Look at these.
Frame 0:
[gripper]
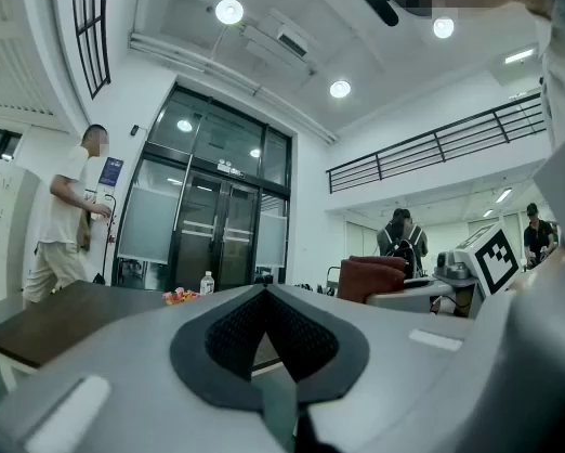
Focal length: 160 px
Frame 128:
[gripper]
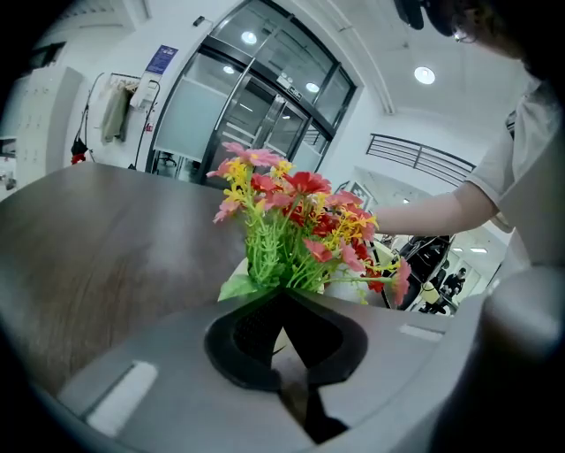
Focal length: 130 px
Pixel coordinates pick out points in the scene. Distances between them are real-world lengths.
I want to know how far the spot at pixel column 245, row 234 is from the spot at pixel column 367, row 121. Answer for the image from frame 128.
5.01 meters
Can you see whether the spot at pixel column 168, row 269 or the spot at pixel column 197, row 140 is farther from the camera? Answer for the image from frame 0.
The spot at pixel column 197, row 140
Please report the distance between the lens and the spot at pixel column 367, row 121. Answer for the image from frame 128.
3.10 meters
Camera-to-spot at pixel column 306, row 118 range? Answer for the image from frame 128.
2.56 meters
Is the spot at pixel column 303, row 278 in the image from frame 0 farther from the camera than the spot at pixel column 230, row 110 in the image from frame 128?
Yep
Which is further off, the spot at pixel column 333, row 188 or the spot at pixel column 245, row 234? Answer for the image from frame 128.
The spot at pixel column 333, row 188
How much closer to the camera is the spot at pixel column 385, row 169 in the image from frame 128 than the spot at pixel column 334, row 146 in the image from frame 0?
1.95 meters
